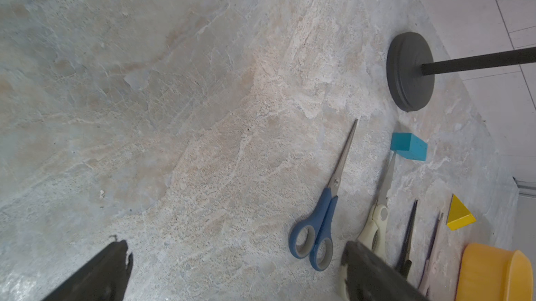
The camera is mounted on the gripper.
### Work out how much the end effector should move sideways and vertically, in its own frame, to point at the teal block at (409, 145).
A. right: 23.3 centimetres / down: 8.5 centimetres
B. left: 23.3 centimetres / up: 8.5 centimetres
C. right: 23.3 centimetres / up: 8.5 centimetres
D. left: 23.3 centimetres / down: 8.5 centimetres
A. right: 23.3 centimetres / down: 8.5 centimetres

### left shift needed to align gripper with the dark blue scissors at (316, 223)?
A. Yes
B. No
B. No

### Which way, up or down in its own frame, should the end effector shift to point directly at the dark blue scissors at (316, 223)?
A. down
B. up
A. down

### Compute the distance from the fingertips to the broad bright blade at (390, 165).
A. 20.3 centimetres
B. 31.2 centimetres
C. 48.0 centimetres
B. 31.2 centimetres

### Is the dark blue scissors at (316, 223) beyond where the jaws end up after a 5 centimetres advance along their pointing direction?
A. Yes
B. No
A. Yes

